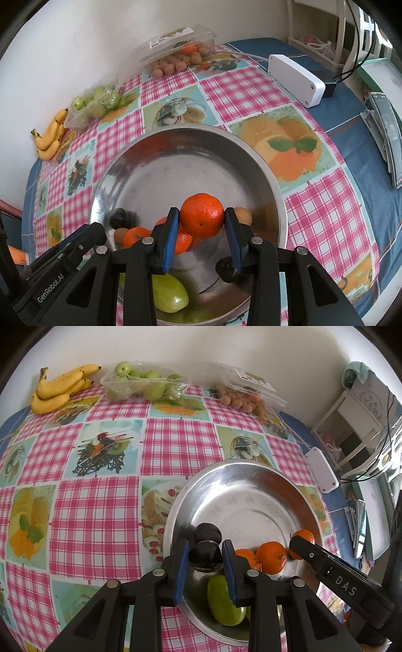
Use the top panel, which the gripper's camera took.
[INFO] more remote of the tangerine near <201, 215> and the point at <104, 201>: The point at <104, 201>
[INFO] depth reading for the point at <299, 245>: 12 cm
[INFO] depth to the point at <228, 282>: 12 cm
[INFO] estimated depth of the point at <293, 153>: 16 cm
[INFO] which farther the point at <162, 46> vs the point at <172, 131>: The point at <162, 46>
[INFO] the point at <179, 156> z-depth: 20 cm
